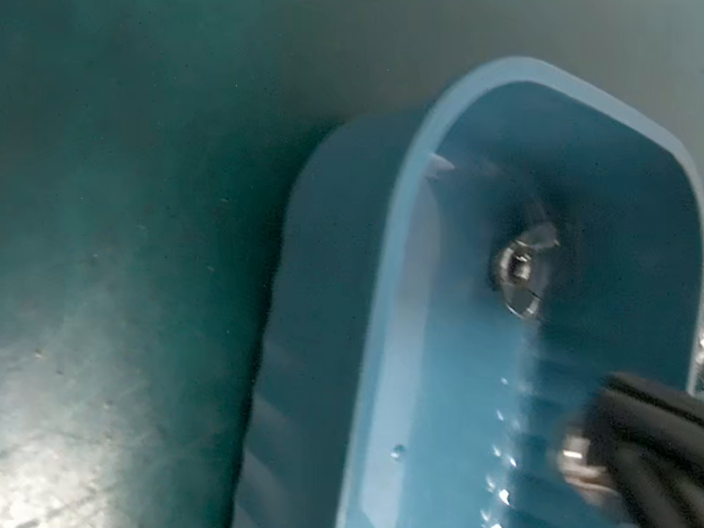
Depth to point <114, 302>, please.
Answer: roughly 6.1 inches
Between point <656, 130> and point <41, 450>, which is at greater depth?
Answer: point <656, 130>
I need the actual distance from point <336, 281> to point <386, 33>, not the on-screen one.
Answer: roughly 3.8 inches
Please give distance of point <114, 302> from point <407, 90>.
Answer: roughly 4.7 inches
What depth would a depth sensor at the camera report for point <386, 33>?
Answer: roughly 7.9 inches
